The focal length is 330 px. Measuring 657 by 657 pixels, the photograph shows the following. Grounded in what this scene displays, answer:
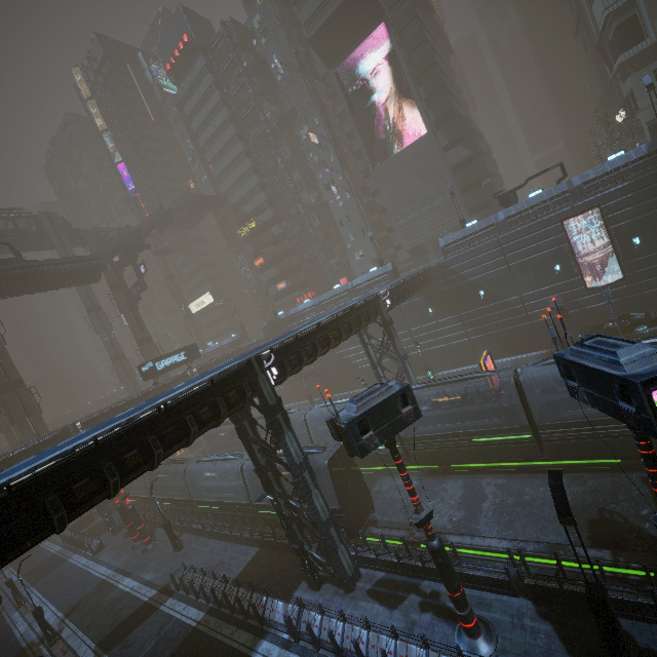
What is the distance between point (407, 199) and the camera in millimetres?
45438

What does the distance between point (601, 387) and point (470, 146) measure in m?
44.7

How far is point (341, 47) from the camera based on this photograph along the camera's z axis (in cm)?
4350

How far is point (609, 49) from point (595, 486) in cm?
5437

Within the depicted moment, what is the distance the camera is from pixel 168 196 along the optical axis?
7238cm

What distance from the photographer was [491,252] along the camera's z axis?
32031 mm

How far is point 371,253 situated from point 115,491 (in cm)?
4761

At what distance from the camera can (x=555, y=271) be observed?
2994cm

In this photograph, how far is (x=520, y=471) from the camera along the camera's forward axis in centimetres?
1969

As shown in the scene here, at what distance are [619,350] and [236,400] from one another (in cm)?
1203

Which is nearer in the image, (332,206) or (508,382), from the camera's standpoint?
(508,382)

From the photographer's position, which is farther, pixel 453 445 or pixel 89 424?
pixel 89 424

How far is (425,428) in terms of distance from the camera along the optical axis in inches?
861

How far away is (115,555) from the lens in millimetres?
28922

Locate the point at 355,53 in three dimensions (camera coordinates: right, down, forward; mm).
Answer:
(4811, -48563, 58094)

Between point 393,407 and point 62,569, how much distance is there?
39.4 meters

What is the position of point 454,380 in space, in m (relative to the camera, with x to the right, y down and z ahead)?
(7.93, 3.27, 20.72)

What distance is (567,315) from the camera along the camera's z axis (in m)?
29.8

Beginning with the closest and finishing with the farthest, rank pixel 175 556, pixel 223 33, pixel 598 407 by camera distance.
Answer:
pixel 598 407, pixel 175 556, pixel 223 33

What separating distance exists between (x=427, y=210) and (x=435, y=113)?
1245 centimetres

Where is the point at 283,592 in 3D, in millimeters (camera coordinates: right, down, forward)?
(-2317, 13717, 17047)

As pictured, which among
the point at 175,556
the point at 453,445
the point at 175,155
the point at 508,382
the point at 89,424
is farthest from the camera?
the point at 175,155

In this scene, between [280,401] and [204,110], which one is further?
[204,110]
